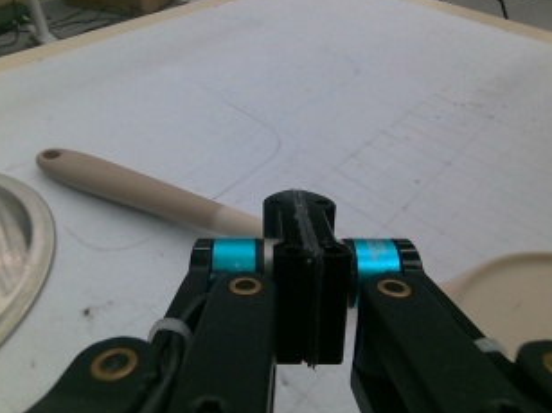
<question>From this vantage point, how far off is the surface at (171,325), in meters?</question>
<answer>Roughly 0.062 m.</answer>
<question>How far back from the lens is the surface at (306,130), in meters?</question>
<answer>Roughly 0.273 m.</answer>
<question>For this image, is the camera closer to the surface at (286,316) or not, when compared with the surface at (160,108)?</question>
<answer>Yes.</answer>
